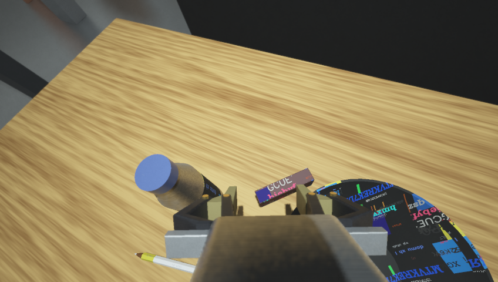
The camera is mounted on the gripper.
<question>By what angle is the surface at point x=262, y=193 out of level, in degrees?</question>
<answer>Approx. 0 deg.</answer>
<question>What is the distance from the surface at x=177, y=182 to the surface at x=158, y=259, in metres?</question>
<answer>Approx. 0.149 m.</answer>
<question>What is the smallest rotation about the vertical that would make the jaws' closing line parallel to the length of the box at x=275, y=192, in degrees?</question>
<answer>Approx. 21 deg.</answer>
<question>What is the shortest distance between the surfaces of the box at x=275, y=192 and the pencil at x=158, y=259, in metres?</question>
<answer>Approx. 0.091 m.</answer>
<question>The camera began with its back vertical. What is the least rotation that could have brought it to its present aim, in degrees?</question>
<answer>Approx. 63 deg.</answer>
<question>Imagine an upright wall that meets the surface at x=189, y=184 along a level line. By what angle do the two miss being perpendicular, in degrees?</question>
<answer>Approx. 72 deg.</answer>
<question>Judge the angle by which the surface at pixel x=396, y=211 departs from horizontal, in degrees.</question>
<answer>Approx. 40 deg.</answer>
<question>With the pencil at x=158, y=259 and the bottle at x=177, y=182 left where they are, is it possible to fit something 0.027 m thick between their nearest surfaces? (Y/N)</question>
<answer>Y.</answer>
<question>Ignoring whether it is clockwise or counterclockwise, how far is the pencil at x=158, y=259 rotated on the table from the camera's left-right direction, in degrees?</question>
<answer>Approx. 11 deg.</answer>
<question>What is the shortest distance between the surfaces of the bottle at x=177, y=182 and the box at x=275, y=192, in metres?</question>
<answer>Approx. 0.045 m.</answer>
